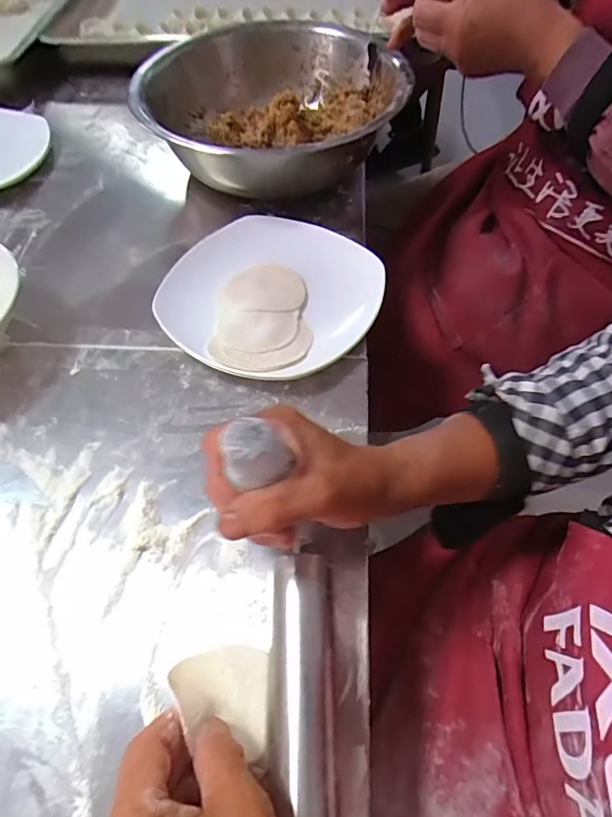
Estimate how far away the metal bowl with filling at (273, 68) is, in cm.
52.6
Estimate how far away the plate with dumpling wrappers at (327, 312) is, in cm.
42.1
